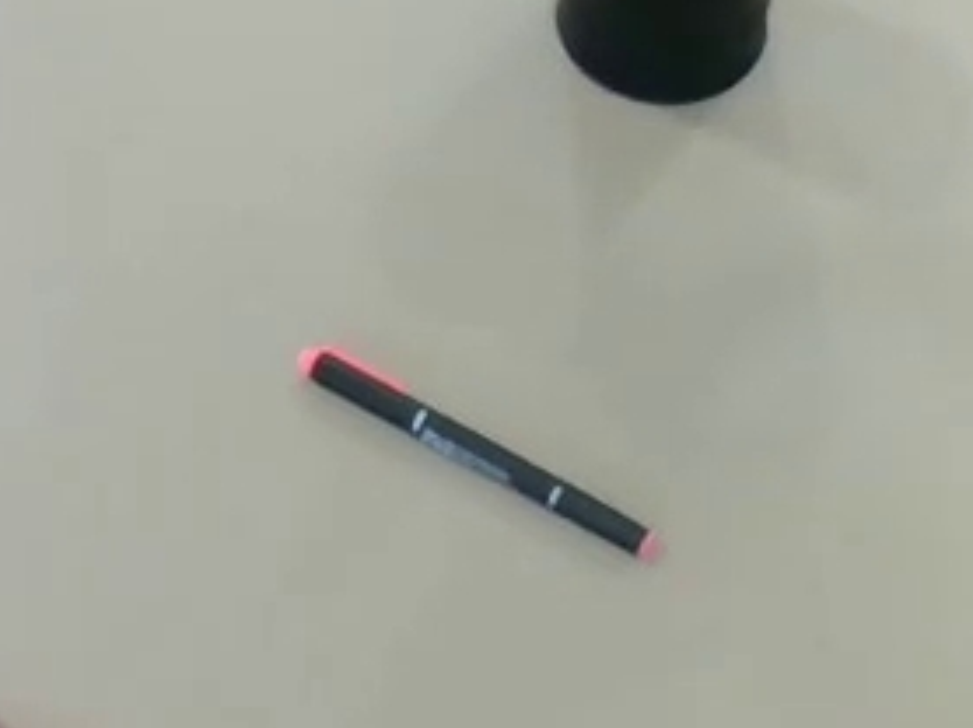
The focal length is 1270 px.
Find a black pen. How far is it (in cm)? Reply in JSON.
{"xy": [341, 376], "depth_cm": 42.9}
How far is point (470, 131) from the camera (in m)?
0.462
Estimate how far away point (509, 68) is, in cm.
46.9
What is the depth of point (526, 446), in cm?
42.9
